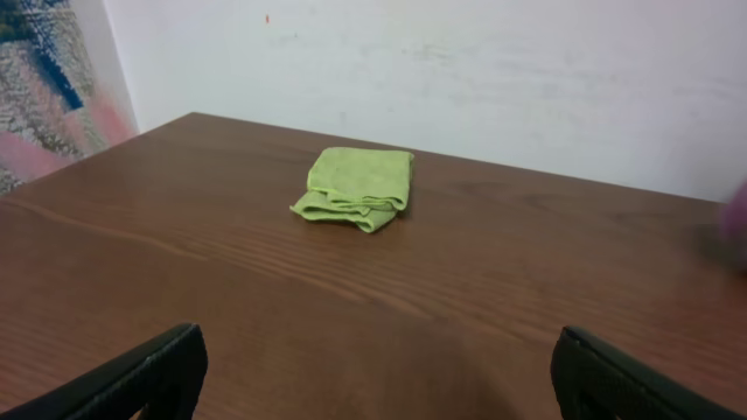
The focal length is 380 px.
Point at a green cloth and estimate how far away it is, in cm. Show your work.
Location: (358, 176)
Endpoints: (307, 181), (408, 195)
Apparent size = sqrt((408 - 307)^2 + (195 - 181)^2) = 102 px
True size ≈ 11.7 cm
Depth = focal length * true size / apparent size = 380 * 11.7 / 102 = 43.6 cm
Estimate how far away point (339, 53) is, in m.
0.619
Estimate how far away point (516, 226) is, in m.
0.452
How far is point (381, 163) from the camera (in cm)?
47.9
